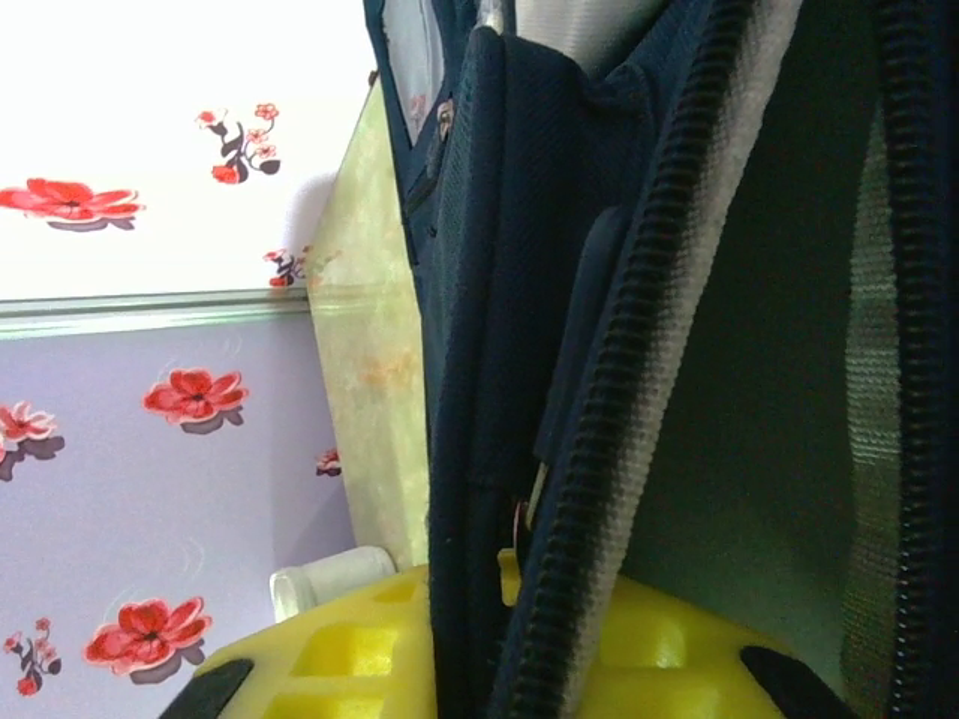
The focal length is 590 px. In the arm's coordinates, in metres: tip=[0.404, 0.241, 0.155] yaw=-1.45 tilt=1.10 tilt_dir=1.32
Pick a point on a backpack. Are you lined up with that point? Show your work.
Backpack: pixel (681, 220)
Going straight down, the gripper lands at: (939, 458)
Error right in the picture ≈ 0.034 m (measured in the arm's xy plane; from this camera angle, the point appears left of the landing spot)
Error up in the picture ≈ 0.053 m
Picture right, in the arm's axes = (cos(yaw), sin(yaw)) = (cos(-1.45), sin(-1.45)) = (0.121, -0.993)
Picture up, in the arm's axes = (-sin(yaw), cos(yaw)) = (0.993, 0.121)
Move = error right × picture right + error up × picture up = 0.034 × (0.121, -0.993) + 0.053 × (0.993, 0.121) = (0.057, -0.027) m
Goal = tip + move = (0.404, 0.241) + (0.057, -0.027) = (0.461, 0.214) m
Length of the move = √(0.057² + (-0.027)²) = 0.063 m
Lined up (within 0.02 m)? 0.063 ≥ 0.02, so no
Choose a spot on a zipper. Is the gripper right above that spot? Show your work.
Zipper: pixel (907, 30)
Going straight down, the gripper lands at: (939, 458)
Error right in the picture ≈ 0.033 m (measured in the arm's xy plane; from this camera angle, the point appears left of the landing spot)
Error up in the picture ≈ 0.081 m
Picture right, in the arm's axes = (cos(yaw), sin(yaw)) = (cos(-1.45), sin(-1.45)) = (0.121, -0.993)
Picture up, in the arm's axes = (-sin(yaw), cos(yaw)) = (0.993, 0.121)
Move = error right × picture right + error up × picture up = 0.033 × (0.121, -0.993) + 0.081 × (0.993, 0.121) = (0.084, -0.023) m
Goal = tip + move = (0.404, 0.241) + (0.084, -0.023) = (0.488, 0.218) m
Length of the move = √(0.084² + (-0.023)²) = 0.087 m
Lined up (within 0.02 m)? 0.087 ≥ 0.02, so no
